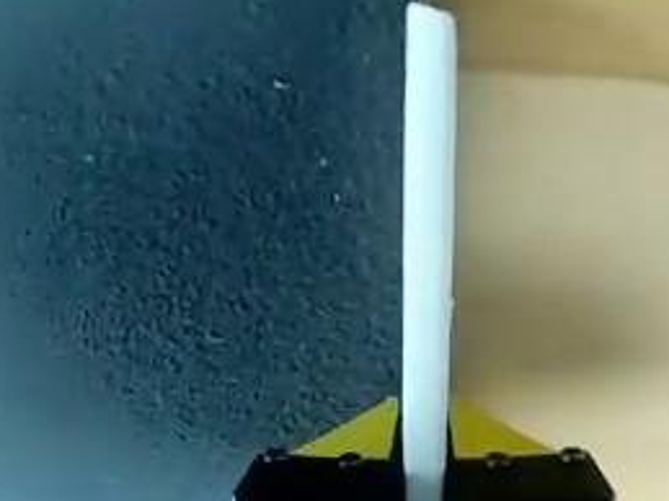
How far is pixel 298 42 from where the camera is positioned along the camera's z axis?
9.9cm

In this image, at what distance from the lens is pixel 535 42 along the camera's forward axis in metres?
0.091

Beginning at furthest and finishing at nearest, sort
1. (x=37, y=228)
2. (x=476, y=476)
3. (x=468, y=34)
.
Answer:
(x=37, y=228) > (x=468, y=34) > (x=476, y=476)

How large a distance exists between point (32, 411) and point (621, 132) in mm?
158

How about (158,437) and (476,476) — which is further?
(158,437)

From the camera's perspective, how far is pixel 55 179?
0.113 meters

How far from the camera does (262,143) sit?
0.104 meters

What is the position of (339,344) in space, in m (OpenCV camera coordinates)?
(0.001, 0.019, 0.109)

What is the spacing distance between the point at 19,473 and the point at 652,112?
19.0cm

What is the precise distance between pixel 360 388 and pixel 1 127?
105mm

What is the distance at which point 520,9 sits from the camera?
0.298 ft

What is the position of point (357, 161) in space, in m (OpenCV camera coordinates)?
(0.004, -0.017, 0.102)

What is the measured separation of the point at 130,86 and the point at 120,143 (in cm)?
1.2

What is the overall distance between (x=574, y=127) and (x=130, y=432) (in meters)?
0.121

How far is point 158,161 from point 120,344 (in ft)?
0.140

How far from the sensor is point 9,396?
0.129 meters

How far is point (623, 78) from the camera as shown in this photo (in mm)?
90

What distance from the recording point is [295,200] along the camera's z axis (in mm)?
105

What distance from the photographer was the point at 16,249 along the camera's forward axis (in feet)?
0.388

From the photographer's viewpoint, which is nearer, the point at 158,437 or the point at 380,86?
the point at 380,86

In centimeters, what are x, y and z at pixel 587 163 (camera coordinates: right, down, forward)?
(4.8, -1.6, 9.5)

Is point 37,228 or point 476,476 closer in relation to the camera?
point 476,476

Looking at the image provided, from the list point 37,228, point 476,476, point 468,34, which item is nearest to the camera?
point 476,476
